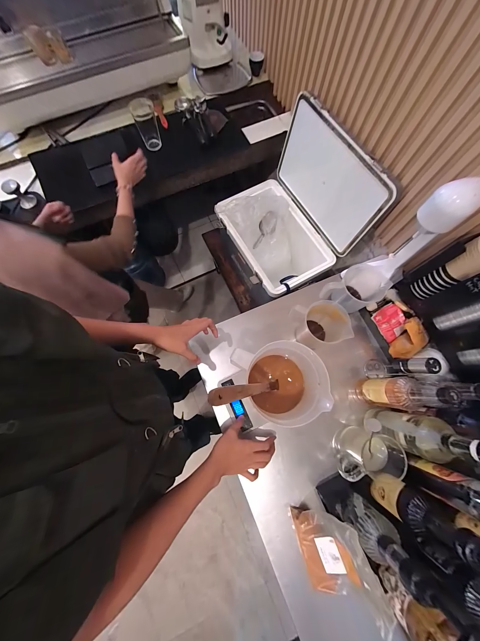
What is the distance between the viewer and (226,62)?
924 millimetres

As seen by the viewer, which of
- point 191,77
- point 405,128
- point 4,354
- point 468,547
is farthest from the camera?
point 191,77

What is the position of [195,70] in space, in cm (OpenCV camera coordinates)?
(-18.7, -105.4, 94.7)

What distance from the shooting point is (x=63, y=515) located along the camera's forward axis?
20.0cm

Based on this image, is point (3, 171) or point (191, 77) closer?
point (3, 171)

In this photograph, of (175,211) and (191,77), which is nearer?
(191,77)

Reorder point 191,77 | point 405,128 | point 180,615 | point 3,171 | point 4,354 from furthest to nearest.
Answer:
point 180,615 > point 191,77 > point 3,171 > point 405,128 > point 4,354

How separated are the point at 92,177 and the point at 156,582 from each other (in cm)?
193.3

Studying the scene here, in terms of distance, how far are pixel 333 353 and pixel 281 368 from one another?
0.287m

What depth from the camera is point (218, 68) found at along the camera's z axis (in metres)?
0.945

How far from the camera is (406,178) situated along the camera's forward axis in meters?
0.610

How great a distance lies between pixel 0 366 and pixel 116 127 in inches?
42.13

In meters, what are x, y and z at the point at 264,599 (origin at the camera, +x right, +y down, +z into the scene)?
(0.120, 1.374, 1.107)

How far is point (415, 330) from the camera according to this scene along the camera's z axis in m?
0.591

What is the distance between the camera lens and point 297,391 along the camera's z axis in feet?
1.778

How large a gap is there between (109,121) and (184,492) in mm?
1230

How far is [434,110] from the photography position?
0.504 meters

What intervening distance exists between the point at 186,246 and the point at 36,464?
1.565 meters

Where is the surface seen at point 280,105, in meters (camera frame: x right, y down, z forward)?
(0.172, -0.907, 0.947)

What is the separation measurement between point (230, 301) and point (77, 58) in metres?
1.251

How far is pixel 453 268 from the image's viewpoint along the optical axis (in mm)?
502

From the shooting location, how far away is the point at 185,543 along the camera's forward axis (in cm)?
125.1

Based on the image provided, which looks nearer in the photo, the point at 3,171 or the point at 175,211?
the point at 3,171
